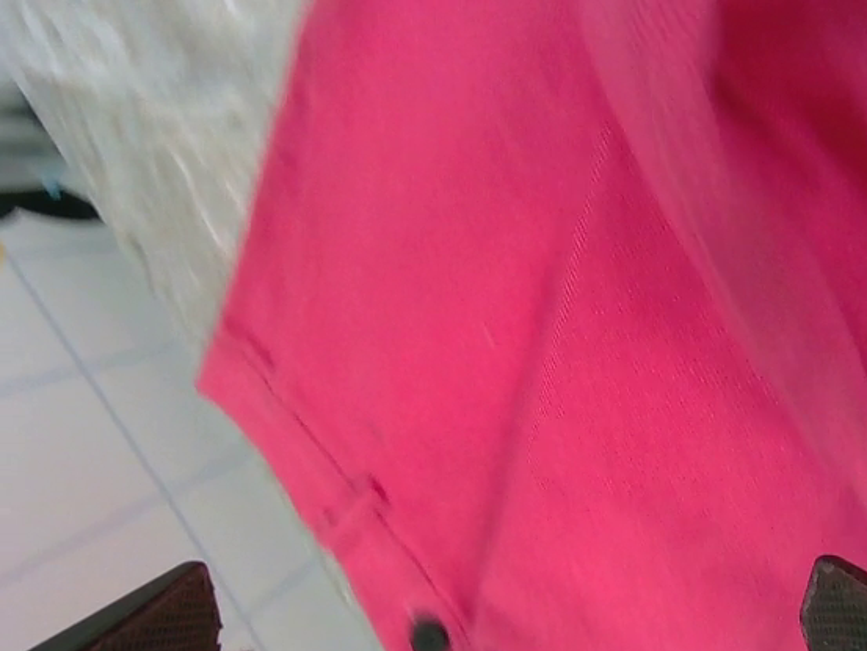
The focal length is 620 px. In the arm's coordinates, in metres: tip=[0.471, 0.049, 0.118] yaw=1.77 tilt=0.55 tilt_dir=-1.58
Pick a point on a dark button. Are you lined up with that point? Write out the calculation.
Dark button: at (428, 639)
Where the gripper would land: (696, 384)
Error right in the picture: about -0.103 m
Error up in the picture: about -0.138 m
Picture right, in the arm's axes = (cos(yaw), sin(yaw)) = (cos(1.77), sin(1.77)) = (-0.198, 0.980)
Picture up, in the arm's axes = (-sin(yaw), cos(yaw)) = (-0.980, -0.198)
Move = error right * picture right + error up * picture up = -0.103 * (-0.198, 0.980) + (-0.138) * (-0.980, -0.198) = (0.156, -0.074) m
New position = tip + move = (0.471, 0.049) + (0.156, -0.074) = (0.627, -0.025) m
Length of the move = sqrt(0.156^2 + (-0.074)^2) = 0.173 m
Lined up (within 0.02 m)? 0.173 >= 0.02, so no
